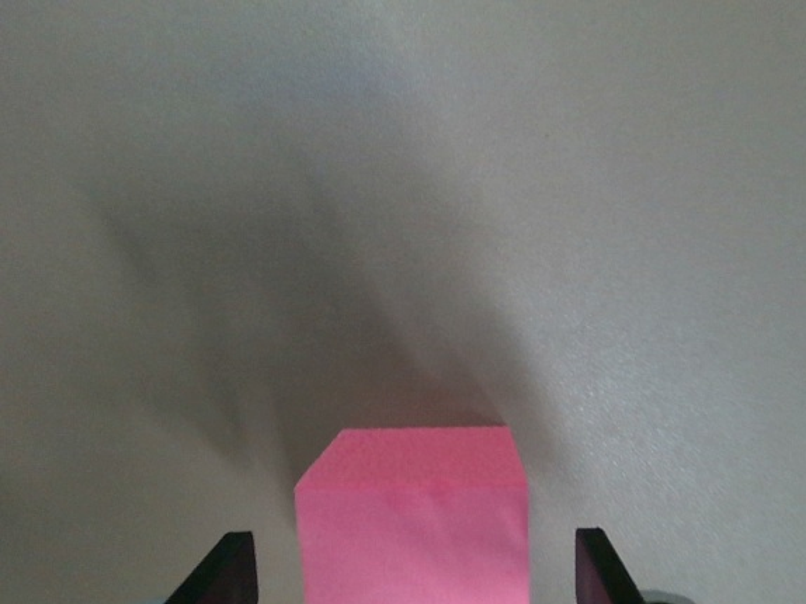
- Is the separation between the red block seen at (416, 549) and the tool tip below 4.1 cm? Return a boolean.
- true
